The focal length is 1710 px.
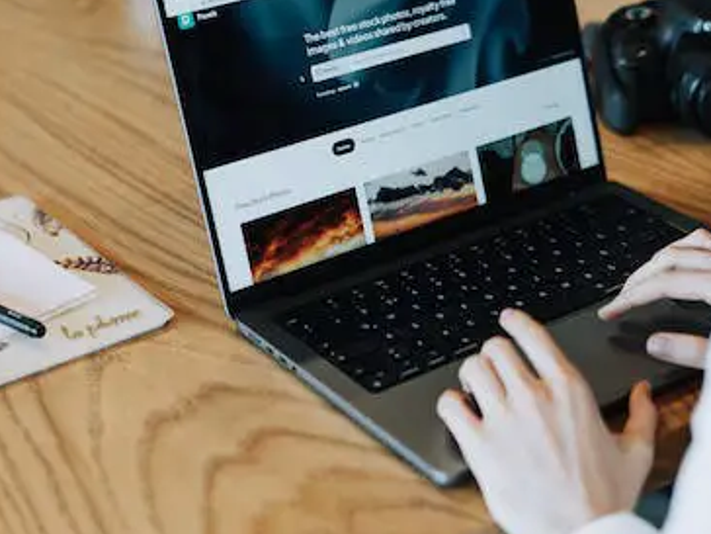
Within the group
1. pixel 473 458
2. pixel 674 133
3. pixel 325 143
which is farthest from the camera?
pixel 674 133

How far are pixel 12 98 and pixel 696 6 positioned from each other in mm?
574

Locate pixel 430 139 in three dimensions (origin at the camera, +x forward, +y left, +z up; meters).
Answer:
(1.14, -0.05, 0.08)

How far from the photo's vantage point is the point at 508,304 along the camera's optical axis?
3.53ft

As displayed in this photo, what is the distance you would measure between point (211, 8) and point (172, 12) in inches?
1.1

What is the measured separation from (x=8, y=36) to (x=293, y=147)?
610 millimetres

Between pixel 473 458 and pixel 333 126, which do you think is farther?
pixel 333 126

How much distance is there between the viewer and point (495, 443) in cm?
91

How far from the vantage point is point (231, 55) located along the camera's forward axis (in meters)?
1.06

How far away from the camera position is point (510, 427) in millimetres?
913

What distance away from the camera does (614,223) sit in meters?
1.17

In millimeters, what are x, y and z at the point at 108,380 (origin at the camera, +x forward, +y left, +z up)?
(1040, 147, -67)

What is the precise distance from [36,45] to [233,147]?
58cm

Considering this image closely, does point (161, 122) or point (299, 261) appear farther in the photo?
point (161, 122)

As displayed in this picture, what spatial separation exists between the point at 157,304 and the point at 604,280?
29cm

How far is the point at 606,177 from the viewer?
1.23m

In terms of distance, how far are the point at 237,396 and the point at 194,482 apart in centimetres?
9

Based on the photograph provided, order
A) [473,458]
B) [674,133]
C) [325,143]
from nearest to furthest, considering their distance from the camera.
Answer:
[473,458]
[325,143]
[674,133]

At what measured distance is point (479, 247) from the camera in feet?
3.72

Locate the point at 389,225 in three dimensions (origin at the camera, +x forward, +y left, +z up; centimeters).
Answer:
(112, -2, 3)

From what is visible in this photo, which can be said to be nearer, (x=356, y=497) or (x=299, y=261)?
(x=356, y=497)

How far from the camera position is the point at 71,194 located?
1.28 m

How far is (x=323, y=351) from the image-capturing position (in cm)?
104
